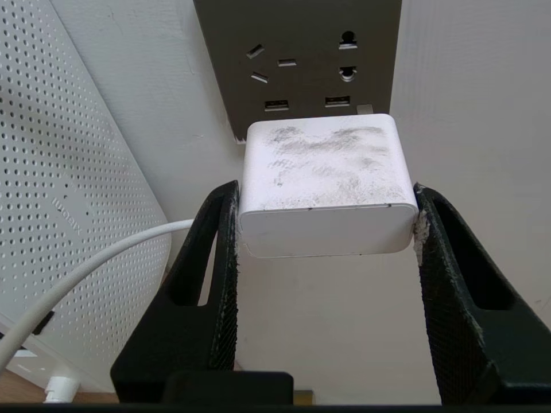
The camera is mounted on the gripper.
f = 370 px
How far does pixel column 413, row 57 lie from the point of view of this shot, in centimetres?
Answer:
Somewhere near 16.2 centimetres.
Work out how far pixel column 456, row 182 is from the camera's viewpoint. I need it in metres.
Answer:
It's 0.225 metres away.
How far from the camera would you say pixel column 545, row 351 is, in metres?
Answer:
Somewhere near 0.070 metres.
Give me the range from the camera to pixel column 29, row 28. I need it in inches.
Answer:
About 6.3 inches.
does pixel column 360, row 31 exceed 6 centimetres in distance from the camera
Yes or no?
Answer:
Yes
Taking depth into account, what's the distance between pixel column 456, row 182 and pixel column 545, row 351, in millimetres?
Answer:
About 171 millimetres.
